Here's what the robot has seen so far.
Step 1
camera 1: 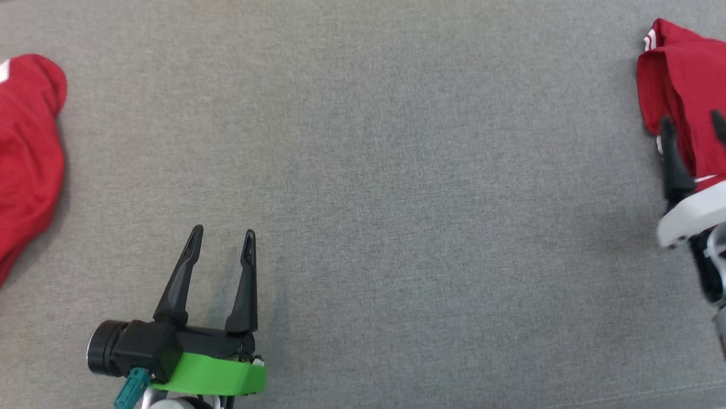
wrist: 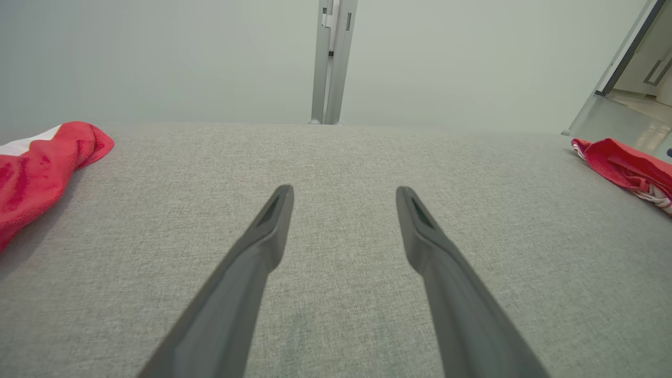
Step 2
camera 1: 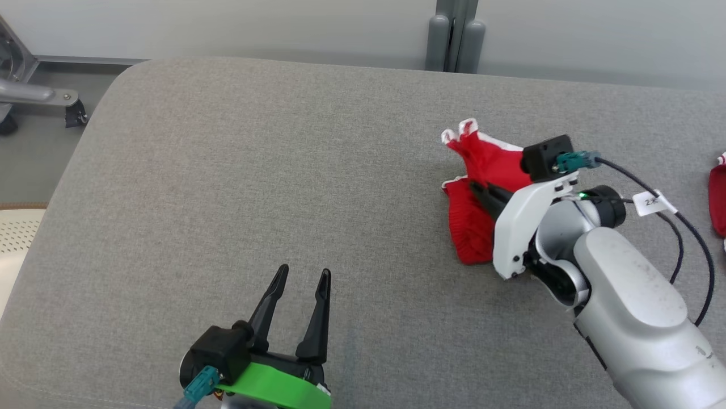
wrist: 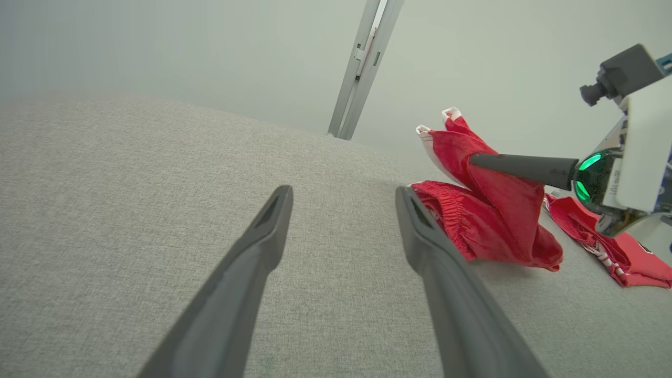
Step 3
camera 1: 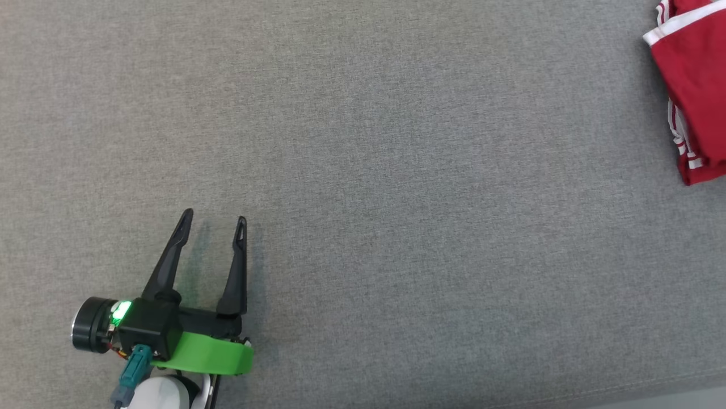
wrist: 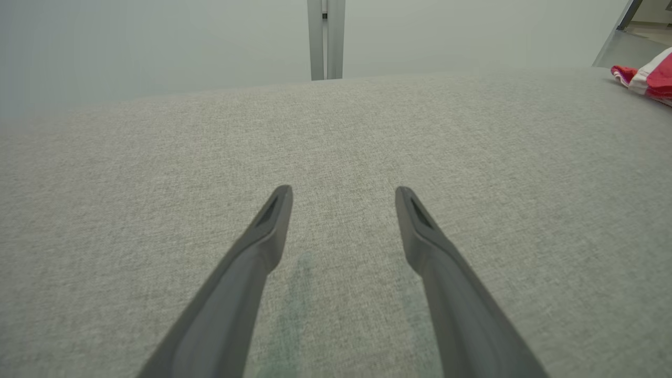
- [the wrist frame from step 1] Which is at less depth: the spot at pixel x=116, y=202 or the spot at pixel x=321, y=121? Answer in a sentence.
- Checking the spot at pixel x=116, y=202 against the spot at pixel x=321, y=121, the one with less depth is the spot at pixel x=116, y=202.
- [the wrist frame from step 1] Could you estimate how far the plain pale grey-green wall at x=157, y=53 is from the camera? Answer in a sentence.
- From where the picture was taken, the plain pale grey-green wall at x=157, y=53 is about 537 millimeters away.
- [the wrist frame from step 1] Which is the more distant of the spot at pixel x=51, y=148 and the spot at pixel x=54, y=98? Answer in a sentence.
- Between the spot at pixel x=54, y=98 and the spot at pixel x=51, y=148, the one that lies farther from the camera is the spot at pixel x=54, y=98.
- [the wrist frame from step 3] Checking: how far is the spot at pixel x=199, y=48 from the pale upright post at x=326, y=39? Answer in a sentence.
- Going straight from the spot at pixel x=199, y=48 to the pale upright post at x=326, y=39 covers 276 millimeters.
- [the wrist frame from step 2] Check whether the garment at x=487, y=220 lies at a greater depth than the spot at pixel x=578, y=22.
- No.
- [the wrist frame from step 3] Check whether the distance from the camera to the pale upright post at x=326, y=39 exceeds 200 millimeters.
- Yes.
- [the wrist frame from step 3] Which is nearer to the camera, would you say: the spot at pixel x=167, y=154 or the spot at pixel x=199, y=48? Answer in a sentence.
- In the depth comparison of the spot at pixel x=167, y=154 and the spot at pixel x=199, y=48, the closer one is the spot at pixel x=167, y=154.
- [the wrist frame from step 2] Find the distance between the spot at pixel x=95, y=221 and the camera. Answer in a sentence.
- Seen from the camera, the spot at pixel x=95, y=221 lies at a depth of 194 millimeters.
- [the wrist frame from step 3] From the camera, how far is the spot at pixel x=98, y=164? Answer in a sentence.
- The depth of the spot at pixel x=98, y=164 is 183 millimeters.
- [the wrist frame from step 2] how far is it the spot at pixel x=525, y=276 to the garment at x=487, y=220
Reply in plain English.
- Straight-line distance, the spot at pixel x=525, y=276 to the garment at x=487, y=220: 106 millimeters.
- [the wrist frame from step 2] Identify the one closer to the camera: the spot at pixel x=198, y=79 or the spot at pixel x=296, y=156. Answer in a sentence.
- Depth-wise, of the spot at pixel x=198, y=79 and the spot at pixel x=296, y=156, the nearer is the spot at pixel x=296, y=156.
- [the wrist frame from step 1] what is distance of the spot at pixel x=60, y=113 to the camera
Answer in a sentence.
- In camera coordinates, the spot at pixel x=60, y=113 has a depth of 554 millimeters.
